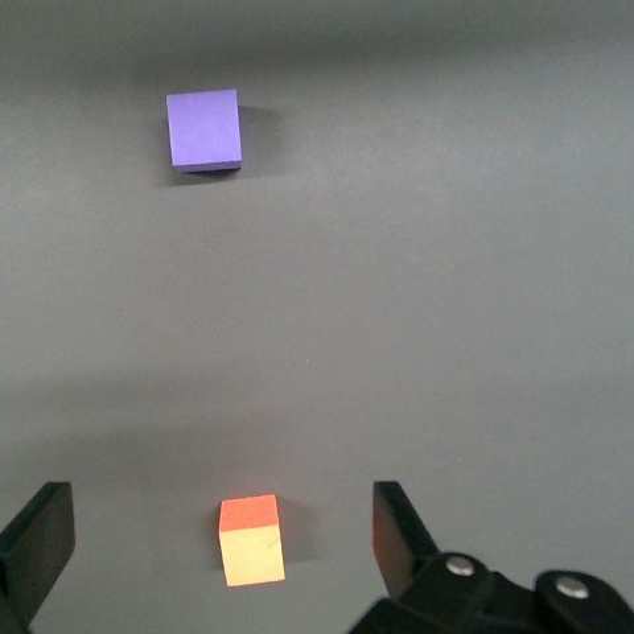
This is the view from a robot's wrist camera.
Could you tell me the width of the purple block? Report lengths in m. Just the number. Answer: 0.060
